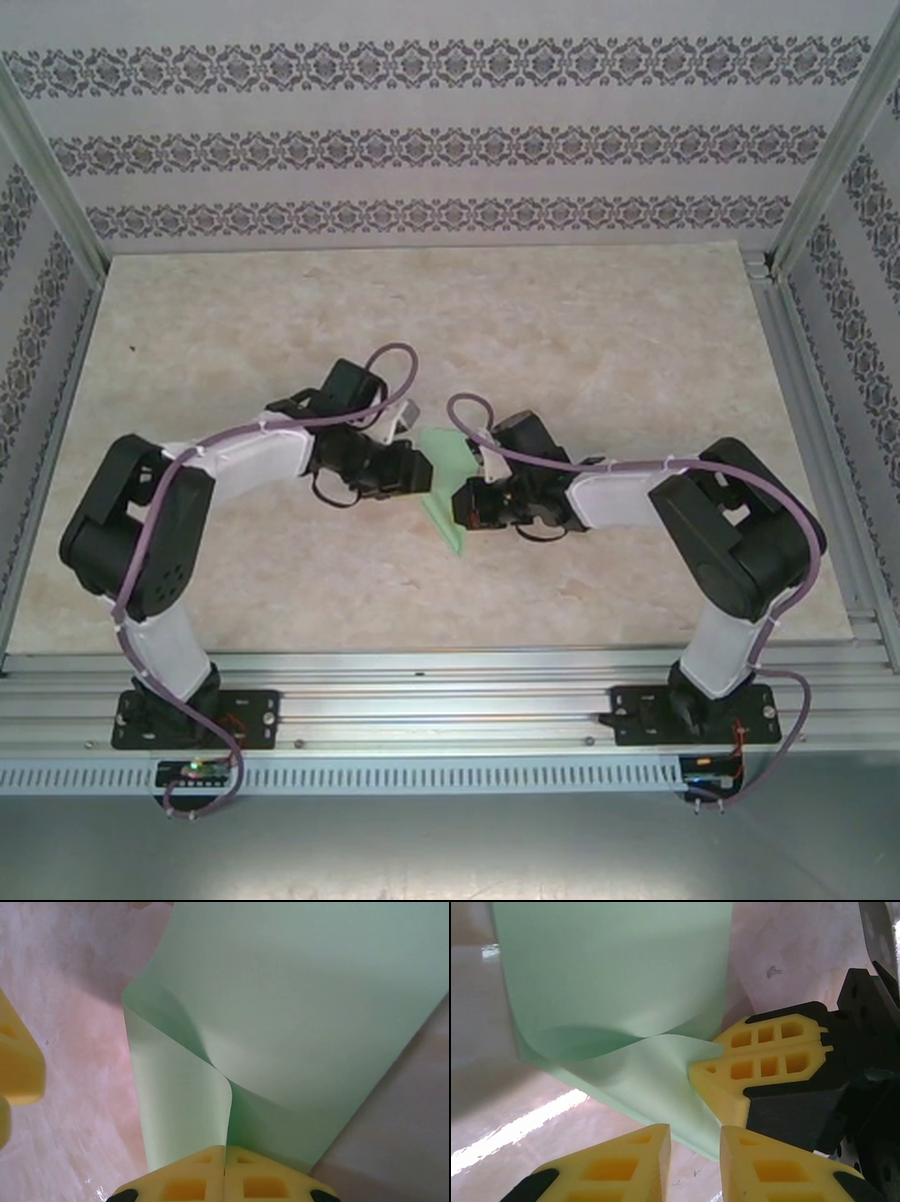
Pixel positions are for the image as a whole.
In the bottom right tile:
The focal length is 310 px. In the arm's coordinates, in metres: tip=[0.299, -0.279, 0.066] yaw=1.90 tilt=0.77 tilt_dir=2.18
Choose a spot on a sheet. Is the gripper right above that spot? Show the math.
Sheet: at (606, 940)
Where the gripper would land: (618, 1087)
Offset right in the picture ≈ 0.000 m
Offset up in the picture ≈ 0.059 m
Picture right, in the arm's axes = (cos(yaw), sin(yaw)) = (cos(1.90), sin(1.90)) = (-0.323, 0.946)
Picture up, in the arm's axes = (-sin(yaw), cos(yaw)) = (-0.946, -0.323)
Move = offset right × picture right + offset up × picture up = 0.000 × (-0.323, 0.946) + 0.059 × (-0.946, -0.323) = (-0.056, -0.019) m
Target = tip + move = (0.299, -0.279) + (-0.056, -0.019) = (0.243, -0.298) m
Distance to move = √((-0.056)² + (-0.019)²) = 0.059 m
Lined up (within 0.02 m)? 0.059 ≥ 0.02, so no
